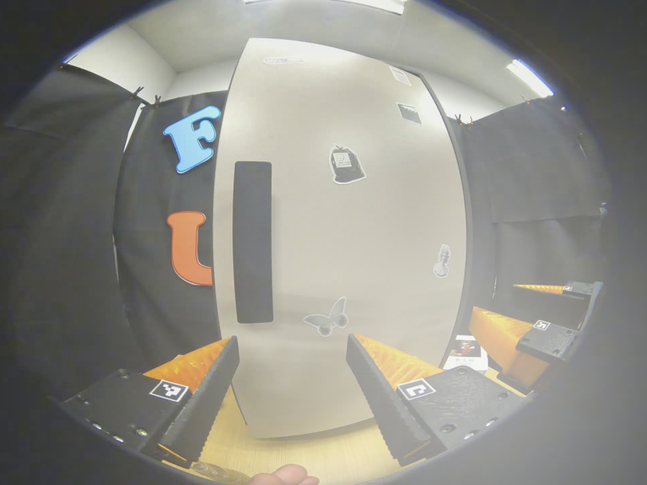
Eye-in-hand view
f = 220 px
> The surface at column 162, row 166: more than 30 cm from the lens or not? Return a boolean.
True
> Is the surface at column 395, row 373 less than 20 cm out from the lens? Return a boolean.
True
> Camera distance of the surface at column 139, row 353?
Roughly 52.1 cm.
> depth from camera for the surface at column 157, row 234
Roughly 59.0 cm.
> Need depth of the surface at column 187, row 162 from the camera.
Roughly 62.9 cm.
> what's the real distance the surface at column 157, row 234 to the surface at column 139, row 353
Roughly 58.9 cm.
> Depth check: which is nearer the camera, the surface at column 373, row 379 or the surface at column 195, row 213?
The surface at column 373, row 379.
